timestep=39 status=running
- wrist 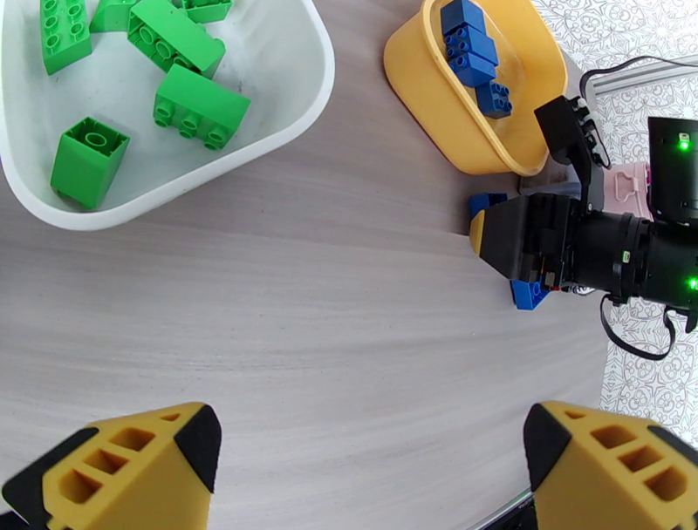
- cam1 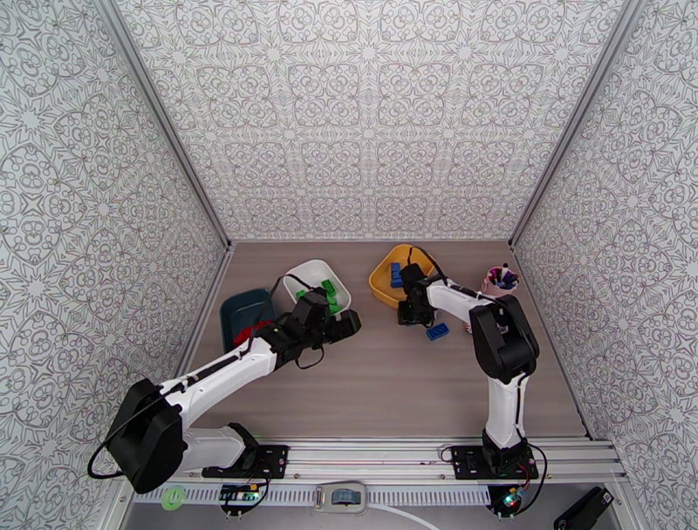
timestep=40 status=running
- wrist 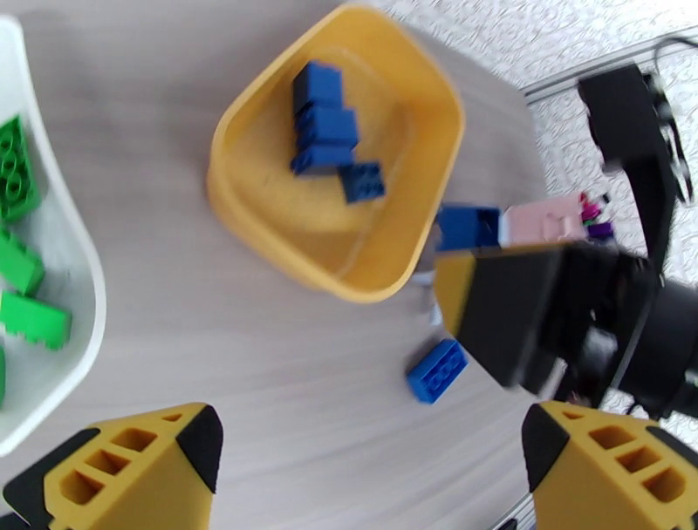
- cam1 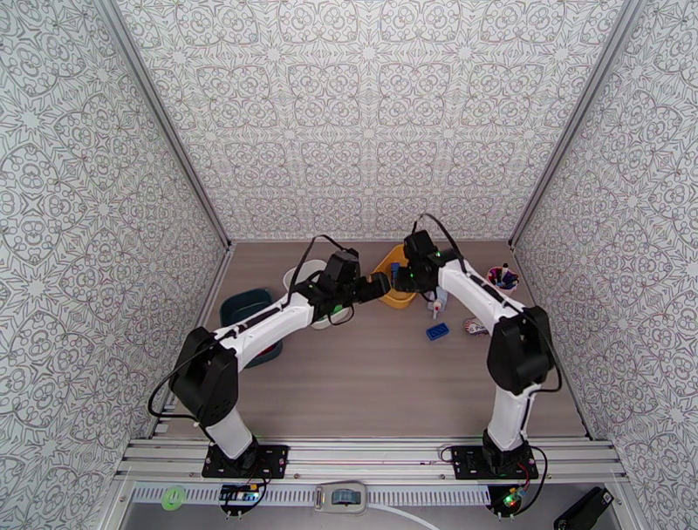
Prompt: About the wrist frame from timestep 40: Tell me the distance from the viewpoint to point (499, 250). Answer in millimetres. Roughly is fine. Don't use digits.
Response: One hundred thirty-six millimetres.

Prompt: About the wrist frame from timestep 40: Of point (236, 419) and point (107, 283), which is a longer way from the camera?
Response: Point (236, 419).

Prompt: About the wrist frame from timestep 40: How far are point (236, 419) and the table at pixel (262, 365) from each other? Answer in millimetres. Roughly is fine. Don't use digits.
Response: Forty-five millimetres.

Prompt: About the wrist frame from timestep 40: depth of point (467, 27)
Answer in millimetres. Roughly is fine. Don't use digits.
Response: Four hundred forty-one millimetres.

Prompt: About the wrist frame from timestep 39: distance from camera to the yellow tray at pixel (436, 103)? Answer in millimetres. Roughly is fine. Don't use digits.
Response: Two hundred thirty-seven millimetres.

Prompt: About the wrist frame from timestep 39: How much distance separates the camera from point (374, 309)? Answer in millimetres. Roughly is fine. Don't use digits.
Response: Two hundred fifty-two millimetres.

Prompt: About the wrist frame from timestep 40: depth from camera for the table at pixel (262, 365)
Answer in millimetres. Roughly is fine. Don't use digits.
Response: Two hundred fifty-one millimetres.

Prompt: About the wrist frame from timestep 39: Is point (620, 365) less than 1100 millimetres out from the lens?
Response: Yes.

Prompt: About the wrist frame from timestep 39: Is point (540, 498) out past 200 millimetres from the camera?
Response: No.

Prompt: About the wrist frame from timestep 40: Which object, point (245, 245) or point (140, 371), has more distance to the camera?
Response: Point (245, 245).

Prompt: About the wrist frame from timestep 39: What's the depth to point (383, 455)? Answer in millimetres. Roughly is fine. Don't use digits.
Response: Two hundred fifty-one millimetres.

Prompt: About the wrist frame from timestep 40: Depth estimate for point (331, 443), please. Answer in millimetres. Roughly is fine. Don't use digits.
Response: Two hundred seventy-five millimetres.

